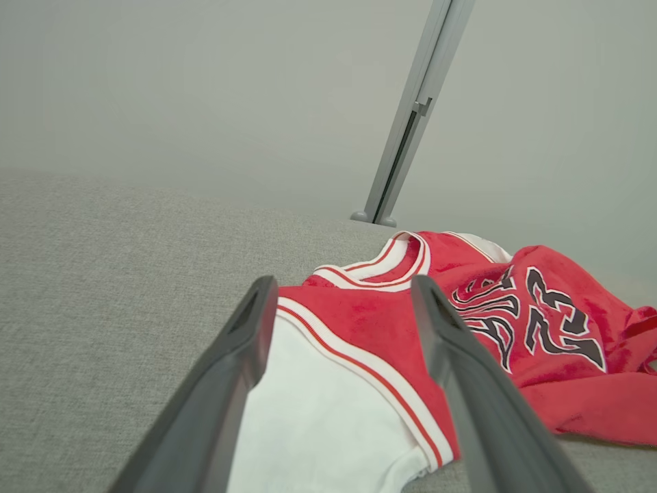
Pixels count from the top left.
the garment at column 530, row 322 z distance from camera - 0.249 metres
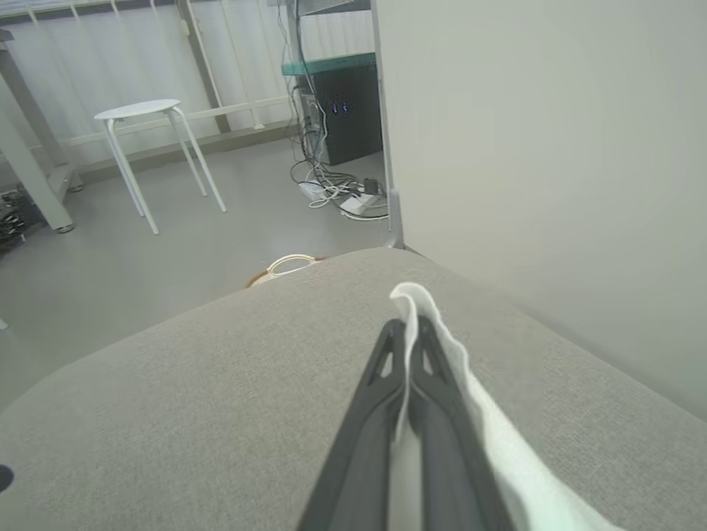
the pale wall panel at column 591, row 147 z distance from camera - 0.510 metres
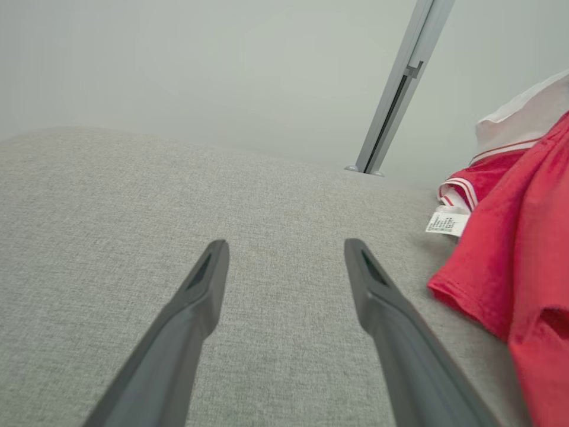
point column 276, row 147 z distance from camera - 0.752 metres
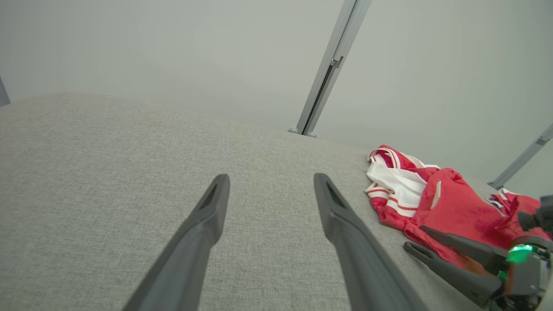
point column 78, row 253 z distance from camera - 0.147 metres
